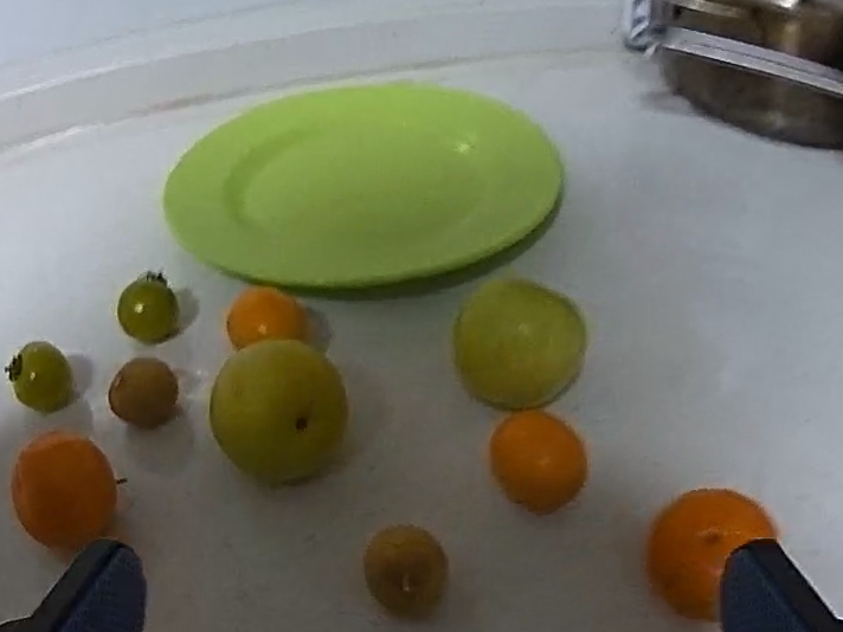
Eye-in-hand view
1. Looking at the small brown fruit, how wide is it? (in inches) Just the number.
1.0
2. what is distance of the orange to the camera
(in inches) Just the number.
7.6
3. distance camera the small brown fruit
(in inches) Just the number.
8.0
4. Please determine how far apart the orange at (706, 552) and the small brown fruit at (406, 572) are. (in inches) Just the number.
3.4
